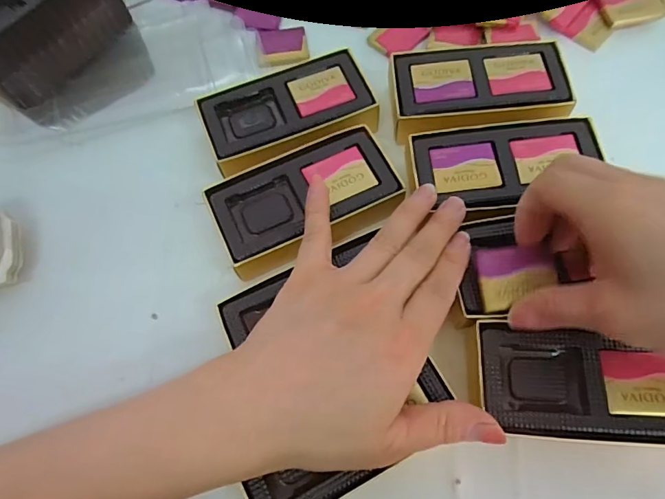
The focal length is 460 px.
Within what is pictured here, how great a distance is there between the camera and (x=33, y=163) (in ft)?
1.063

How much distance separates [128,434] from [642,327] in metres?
0.219

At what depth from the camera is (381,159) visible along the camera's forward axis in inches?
11.44

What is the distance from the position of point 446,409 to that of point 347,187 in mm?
139

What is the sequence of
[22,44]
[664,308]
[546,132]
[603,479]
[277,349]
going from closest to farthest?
[664,308], [277,349], [603,479], [546,132], [22,44]

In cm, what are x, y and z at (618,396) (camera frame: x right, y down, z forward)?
(14.4, 7.4, 23.3)

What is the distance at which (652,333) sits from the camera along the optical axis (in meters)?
0.184

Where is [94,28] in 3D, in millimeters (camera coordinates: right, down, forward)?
(-179, -166, 348)

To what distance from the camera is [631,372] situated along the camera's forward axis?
0.237 metres

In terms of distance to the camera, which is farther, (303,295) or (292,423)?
(303,295)

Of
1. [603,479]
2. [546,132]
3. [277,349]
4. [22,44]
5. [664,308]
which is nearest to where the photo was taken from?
[664,308]

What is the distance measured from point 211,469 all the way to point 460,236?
17.2cm

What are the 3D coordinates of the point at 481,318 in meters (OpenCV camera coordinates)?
(0.079, 0.037, 0.247)

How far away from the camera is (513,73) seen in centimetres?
30.9

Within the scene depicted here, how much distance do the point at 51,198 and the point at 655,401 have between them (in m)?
0.378

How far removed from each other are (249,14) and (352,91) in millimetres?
130

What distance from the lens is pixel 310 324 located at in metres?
0.220

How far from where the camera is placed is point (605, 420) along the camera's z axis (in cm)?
23.0

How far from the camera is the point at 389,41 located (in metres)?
0.359

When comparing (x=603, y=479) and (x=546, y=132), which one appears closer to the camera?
(x=603, y=479)

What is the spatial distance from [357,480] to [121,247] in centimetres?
20.6

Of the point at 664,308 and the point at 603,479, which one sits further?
the point at 603,479

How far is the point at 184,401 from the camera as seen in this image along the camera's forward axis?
203 mm
